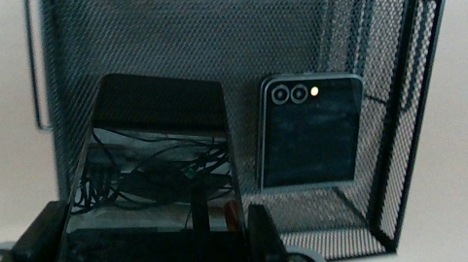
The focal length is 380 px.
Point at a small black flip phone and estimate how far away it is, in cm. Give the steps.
Position in the image: (309, 134)
Opposite edges: (259, 132), (358, 132)
Size in pixels = 358 - 259 = 99 px
Actual size ≈ 7.9 cm
Depth = focal length × actual size / size in pixels = 380 × 7.9 / 99 = 30.3 cm
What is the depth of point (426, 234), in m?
0.495
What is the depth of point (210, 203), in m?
0.155
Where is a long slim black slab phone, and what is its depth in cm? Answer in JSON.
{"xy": [153, 139], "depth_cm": 18.6}
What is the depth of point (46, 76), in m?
0.230
